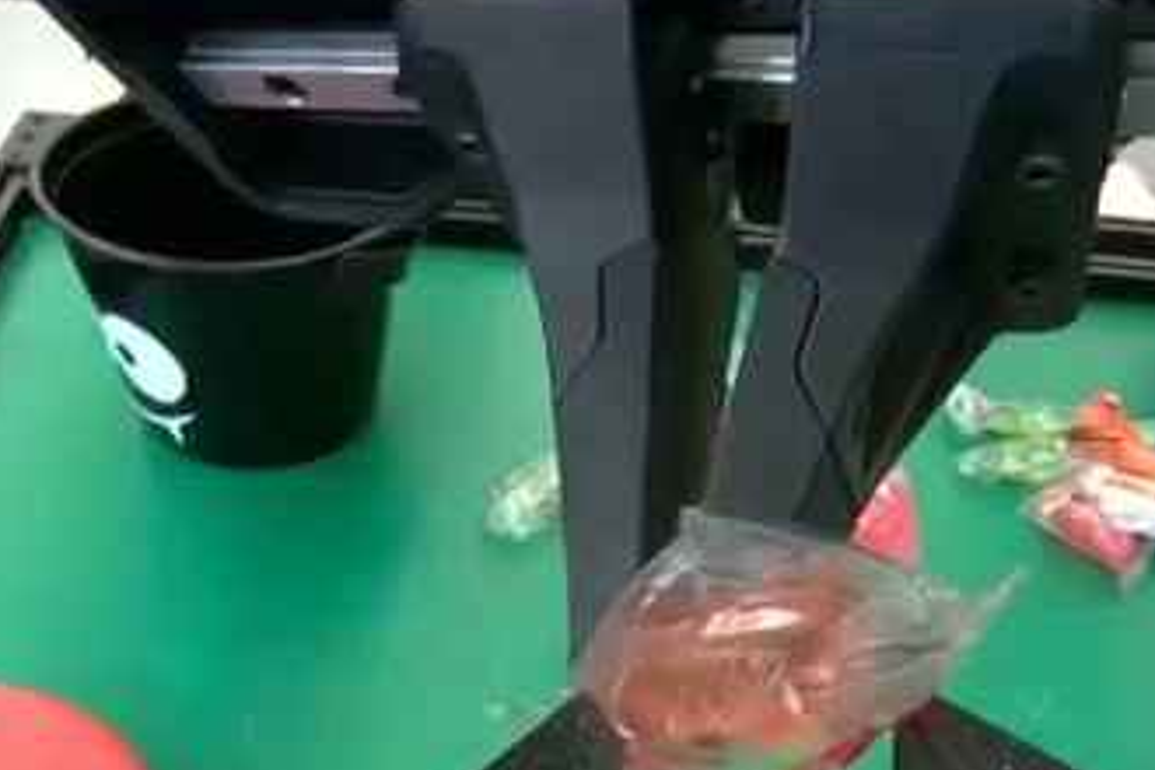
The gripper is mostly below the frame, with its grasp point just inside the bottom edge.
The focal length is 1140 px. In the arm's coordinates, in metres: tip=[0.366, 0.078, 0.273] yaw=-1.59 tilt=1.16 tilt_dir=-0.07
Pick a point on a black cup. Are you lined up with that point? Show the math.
Black cup: pixel (243, 292)
Going straight down, the gripper lands: below the image
Error right in the image ≈ -0.151 m
Error up in the image ≈ 0.304 m
Image right, in the arm's axes = (cos(yaw), sin(yaw)) = (cos(-1.59), sin(-1.59)) = (-0.019, -1.000)
Image up, in the arm's axes = (-sin(yaw), cos(yaw)) = (1.000, -0.019)
Move = error right · image right + error up · image up = -0.151 · (-0.019, -1.000) + 0.304 · (1.000, -0.019) = (0.307, 0.145) m
Goal = tip + move = (0.366, 0.078) + (0.307, 0.145) = (0.673, 0.223) m
Length of the move = √(0.307² + 0.145²) = 0.340 m
Lined up (within 0.02 m)? 0.340 ≥ 0.02, so no
